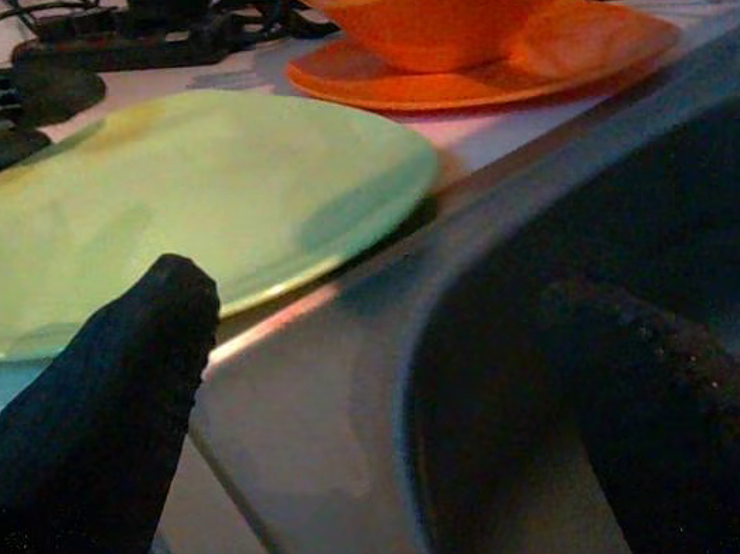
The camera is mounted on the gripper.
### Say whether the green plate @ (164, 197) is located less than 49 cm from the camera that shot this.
yep

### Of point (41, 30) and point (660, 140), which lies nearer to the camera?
Point (660, 140), I think.

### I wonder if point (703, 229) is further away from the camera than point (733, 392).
yep

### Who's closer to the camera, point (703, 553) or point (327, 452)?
Point (703, 553) is closest.

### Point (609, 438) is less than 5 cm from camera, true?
nope

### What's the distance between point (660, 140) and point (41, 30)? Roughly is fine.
It comes to 58 cm.

